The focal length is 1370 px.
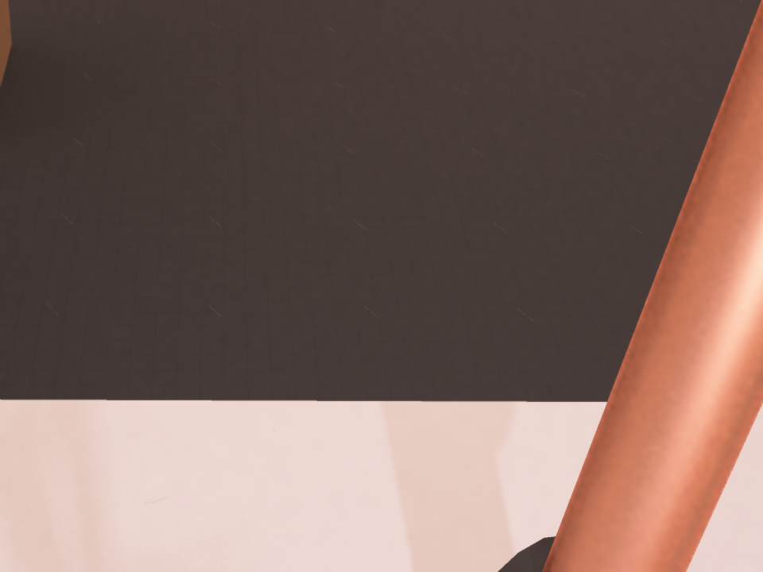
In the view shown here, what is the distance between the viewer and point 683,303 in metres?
0.41

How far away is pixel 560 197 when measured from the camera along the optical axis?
7.786 feet

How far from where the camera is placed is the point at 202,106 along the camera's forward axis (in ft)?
8.25

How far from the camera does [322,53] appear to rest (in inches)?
107.20

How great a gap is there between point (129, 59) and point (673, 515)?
7.633ft

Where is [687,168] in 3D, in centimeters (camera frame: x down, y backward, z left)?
(-21.4, -249.2, -55.5)

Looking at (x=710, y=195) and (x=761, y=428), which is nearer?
(x=710, y=195)

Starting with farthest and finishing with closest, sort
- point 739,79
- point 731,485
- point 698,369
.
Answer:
point 731,485
point 698,369
point 739,79

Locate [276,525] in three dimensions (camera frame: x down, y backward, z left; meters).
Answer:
(0.125, -0.717, 0.055)

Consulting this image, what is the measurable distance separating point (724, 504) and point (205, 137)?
5.853ft

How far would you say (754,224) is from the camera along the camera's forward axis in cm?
38.7

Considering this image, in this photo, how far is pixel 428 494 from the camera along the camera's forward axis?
745 mm

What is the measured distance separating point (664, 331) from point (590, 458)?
0.06 m

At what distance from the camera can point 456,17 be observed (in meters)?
2.91

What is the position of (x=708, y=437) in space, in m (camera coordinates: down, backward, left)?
(0.047, -0.422, -0.101)

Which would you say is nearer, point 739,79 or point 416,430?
point 739,79

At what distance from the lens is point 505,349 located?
79.65 inches

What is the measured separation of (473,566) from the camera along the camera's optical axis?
707 millimetres

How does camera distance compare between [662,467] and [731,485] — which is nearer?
[662,467]

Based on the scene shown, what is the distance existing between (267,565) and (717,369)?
1.138 ft

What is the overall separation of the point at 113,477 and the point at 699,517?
38.3 cm

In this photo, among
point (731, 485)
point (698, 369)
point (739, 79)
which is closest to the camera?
point (739, 79)

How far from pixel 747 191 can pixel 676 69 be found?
8.228ft
